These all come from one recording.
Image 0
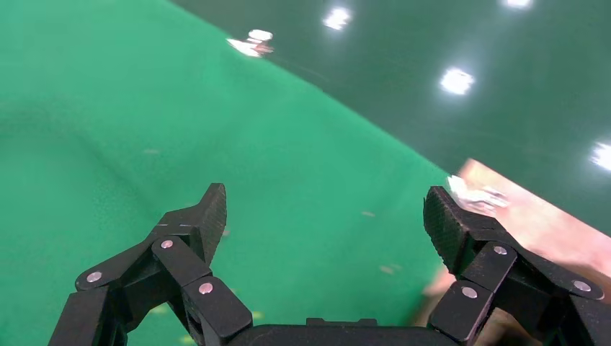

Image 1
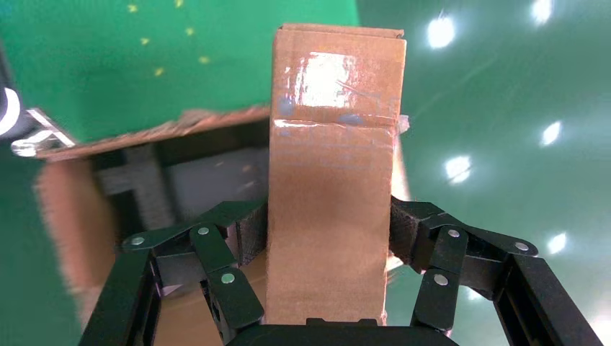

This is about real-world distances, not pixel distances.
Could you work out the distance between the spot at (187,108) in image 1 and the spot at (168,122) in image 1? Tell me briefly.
Best guess: 4.0 centimeters.
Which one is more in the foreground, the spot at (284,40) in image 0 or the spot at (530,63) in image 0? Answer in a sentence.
The nearer one is the spot at (530,63) in image 0.
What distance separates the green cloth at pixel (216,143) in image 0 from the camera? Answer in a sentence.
The depth is 52.9 centimeters.
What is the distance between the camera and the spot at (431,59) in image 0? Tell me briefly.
Looks like 55.0 centimeters.
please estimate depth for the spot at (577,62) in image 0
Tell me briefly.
About 50.7 centimeters.
